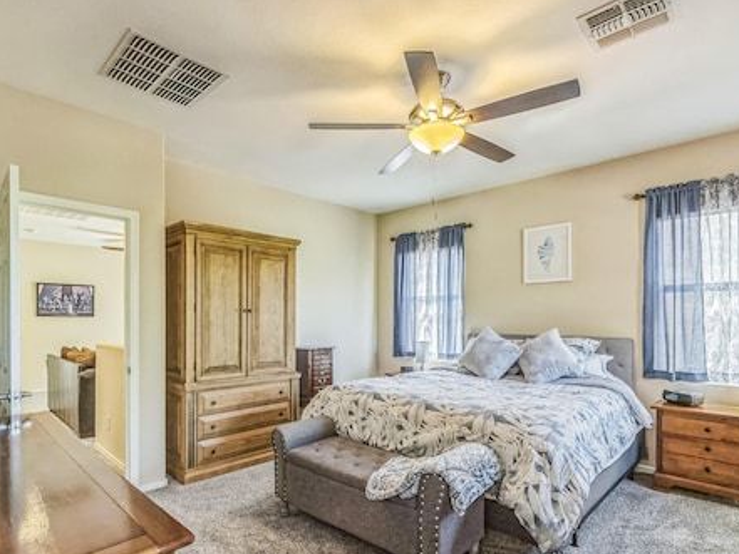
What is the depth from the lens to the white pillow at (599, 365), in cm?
387.3
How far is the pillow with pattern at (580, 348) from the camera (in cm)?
401.4
